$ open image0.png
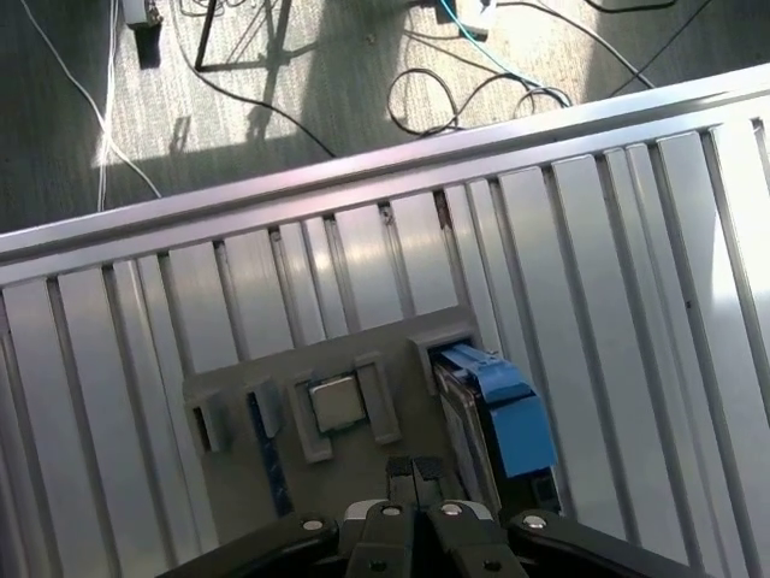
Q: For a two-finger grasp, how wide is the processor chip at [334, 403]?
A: ~32 mm
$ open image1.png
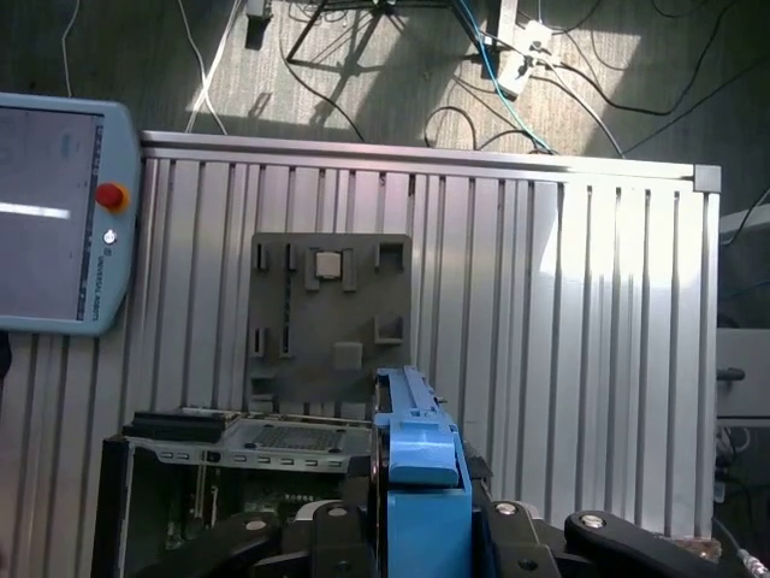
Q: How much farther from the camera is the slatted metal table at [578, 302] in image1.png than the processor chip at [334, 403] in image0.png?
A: 317 mm
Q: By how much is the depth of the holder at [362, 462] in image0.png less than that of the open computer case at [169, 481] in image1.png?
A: 256 mm
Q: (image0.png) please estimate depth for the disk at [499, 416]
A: ~176 mm
